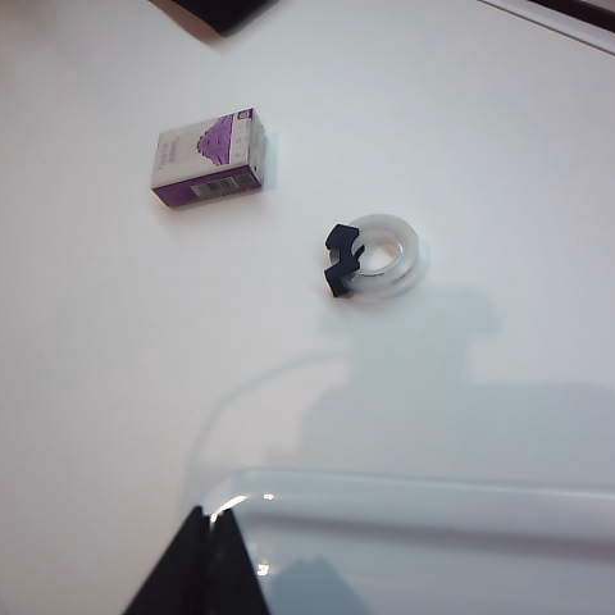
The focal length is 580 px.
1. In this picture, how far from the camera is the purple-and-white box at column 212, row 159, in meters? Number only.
0.391
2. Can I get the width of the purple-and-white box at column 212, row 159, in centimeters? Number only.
5.5
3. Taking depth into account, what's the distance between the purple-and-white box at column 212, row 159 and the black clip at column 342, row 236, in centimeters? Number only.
11.7
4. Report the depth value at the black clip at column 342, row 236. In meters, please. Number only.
0.330
